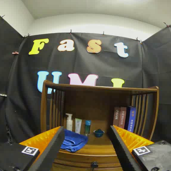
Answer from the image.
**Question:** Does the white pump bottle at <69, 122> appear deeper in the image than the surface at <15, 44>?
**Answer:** No.

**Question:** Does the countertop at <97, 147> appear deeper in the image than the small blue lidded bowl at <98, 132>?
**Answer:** No.

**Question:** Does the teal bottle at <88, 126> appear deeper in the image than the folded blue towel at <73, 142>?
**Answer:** Yes.

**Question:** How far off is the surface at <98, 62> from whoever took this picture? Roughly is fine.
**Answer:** 120 centimeters.

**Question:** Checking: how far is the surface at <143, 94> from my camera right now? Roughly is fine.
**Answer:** 53 centimeters.

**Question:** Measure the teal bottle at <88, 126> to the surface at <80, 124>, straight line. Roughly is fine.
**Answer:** 6 centimeters.

